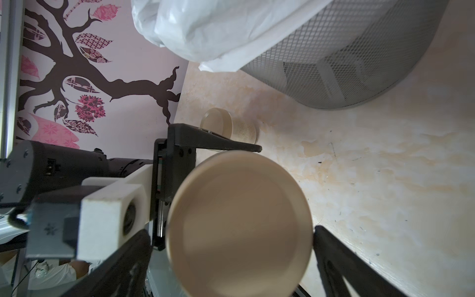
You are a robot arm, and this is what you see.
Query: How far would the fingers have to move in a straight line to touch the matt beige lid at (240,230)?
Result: It measures 1.1cm.
